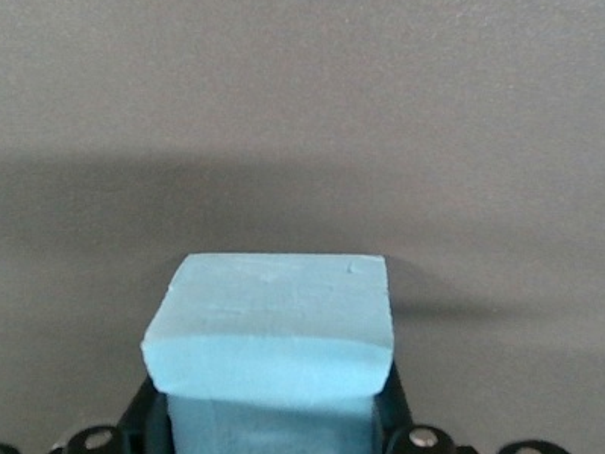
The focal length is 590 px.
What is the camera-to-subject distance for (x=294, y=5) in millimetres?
171

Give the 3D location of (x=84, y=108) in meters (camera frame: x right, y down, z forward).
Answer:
(-0.069, -0.038, 0.184)

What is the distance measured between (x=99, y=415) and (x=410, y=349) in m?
0.113

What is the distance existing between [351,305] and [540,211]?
74mm

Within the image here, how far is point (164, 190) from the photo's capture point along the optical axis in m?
0.189

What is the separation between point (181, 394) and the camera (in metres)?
0.140

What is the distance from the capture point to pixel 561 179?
181mm

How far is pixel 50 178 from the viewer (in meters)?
0.191

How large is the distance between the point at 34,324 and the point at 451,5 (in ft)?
0.569

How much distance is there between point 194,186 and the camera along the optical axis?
189mm

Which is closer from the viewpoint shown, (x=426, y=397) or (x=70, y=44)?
(x=70, y=44)

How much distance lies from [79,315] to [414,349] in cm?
11.5

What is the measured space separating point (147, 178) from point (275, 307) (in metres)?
0.067

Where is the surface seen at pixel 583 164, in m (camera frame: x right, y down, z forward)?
(0.086, -0.019, 0.179)

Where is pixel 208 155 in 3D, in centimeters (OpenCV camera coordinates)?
(-3.0, -2.3, 18.5)

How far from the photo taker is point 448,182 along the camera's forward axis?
0.601 feet

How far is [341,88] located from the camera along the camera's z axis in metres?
0.177

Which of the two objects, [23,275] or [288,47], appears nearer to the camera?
[288,47]

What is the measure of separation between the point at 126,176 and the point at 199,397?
0.081 m

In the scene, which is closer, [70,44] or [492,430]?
[70,44]

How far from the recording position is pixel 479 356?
0.199 m
